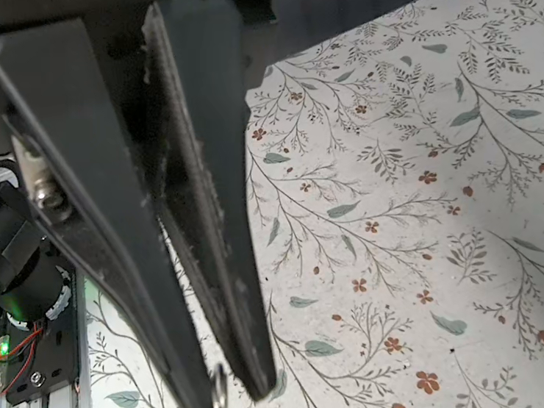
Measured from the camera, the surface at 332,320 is 44.2 cm away.
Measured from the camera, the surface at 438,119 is 56.4 cm away.
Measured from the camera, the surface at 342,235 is 49.6 cm away.
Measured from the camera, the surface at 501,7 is 66.6 cm away.
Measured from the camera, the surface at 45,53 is 9.3 cm away.
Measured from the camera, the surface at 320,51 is 69.7 cm away.
